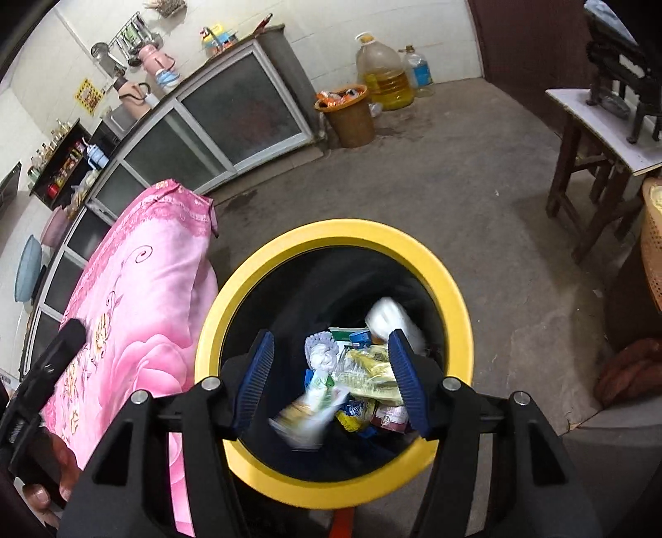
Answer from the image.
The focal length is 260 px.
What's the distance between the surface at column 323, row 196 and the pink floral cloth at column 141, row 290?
~0.872 m
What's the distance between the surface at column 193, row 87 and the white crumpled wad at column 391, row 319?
~1.236 m
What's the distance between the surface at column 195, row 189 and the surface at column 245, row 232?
~0.550 m
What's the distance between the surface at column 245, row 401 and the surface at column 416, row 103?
~1.617 m
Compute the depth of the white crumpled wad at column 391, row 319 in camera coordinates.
It's 0.290 m away.
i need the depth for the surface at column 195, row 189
It's about 1.344 m away.
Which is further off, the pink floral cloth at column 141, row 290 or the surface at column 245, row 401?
Probably the pink floral cloth at column 141, row 290.
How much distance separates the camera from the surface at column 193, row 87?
Somewhere near 0.803 m.
